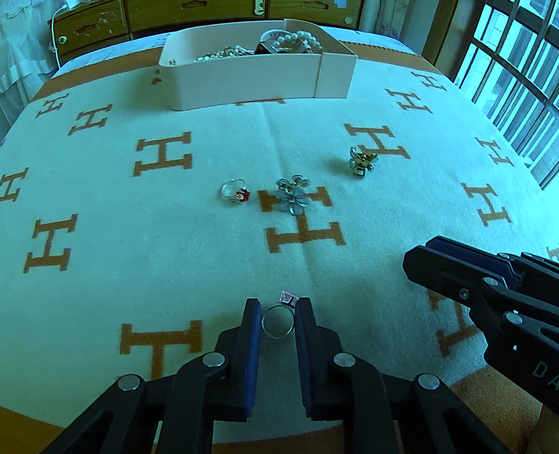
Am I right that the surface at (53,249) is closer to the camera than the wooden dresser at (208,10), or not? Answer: yes
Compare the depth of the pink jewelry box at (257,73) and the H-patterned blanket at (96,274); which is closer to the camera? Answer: the H-patterned blanket
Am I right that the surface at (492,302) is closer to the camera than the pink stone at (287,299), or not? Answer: yes
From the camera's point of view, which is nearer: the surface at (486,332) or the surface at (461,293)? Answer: the surface at (486,332)
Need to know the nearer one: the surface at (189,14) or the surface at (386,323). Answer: the surface at (386,323)
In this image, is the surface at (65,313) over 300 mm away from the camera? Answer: no
